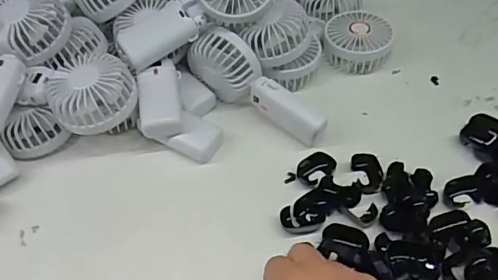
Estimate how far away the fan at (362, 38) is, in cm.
60.4
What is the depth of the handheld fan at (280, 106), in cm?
53.2
